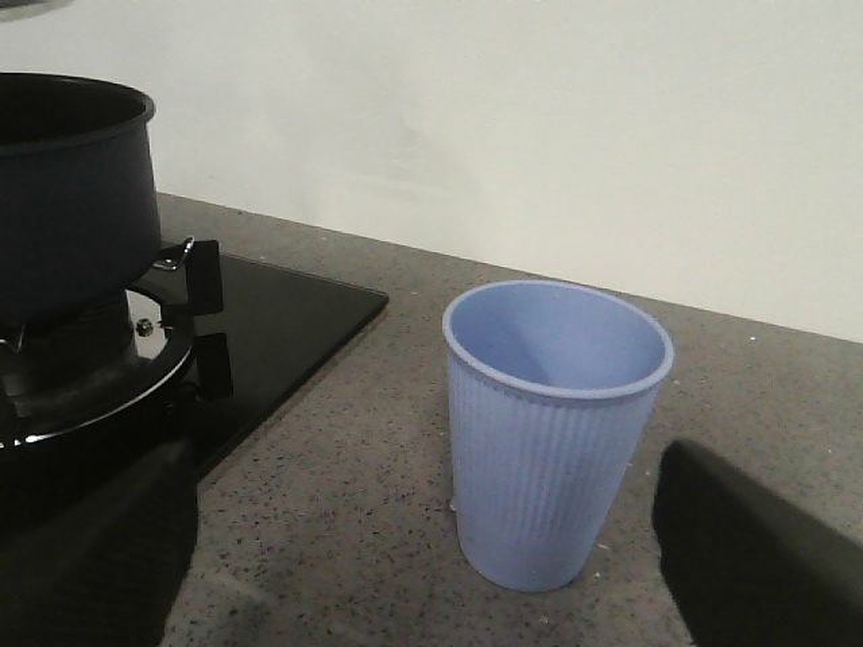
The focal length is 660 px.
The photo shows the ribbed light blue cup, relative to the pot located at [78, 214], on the right.
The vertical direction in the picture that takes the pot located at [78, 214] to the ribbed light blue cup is down.
